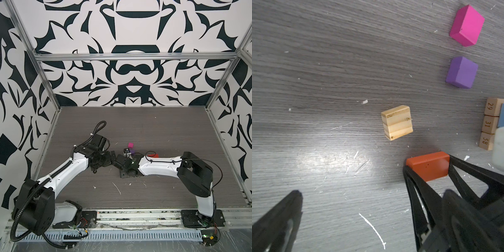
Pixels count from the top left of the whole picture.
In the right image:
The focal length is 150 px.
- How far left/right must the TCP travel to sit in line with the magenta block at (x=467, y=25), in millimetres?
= 113 right
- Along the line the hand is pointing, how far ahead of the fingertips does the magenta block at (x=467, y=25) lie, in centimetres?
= 12.9
